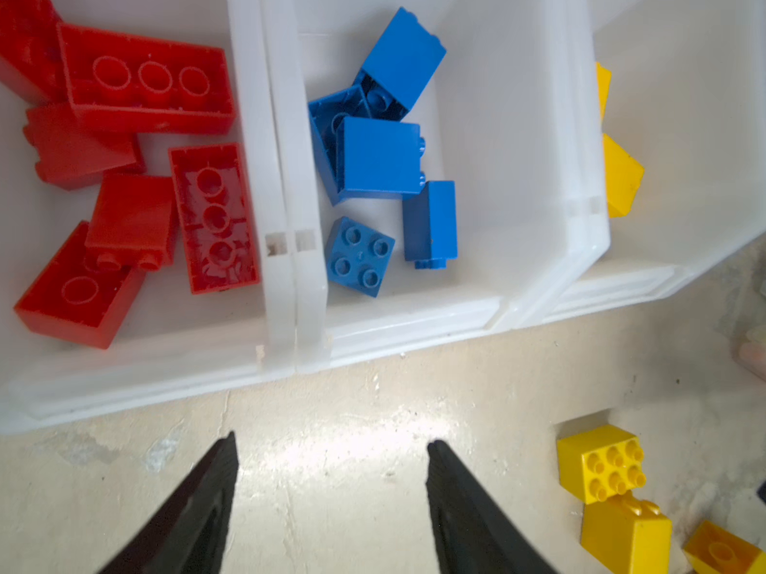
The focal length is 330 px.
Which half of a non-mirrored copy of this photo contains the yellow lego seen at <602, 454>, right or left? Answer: Right
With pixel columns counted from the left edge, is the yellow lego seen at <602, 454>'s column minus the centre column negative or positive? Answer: Positive
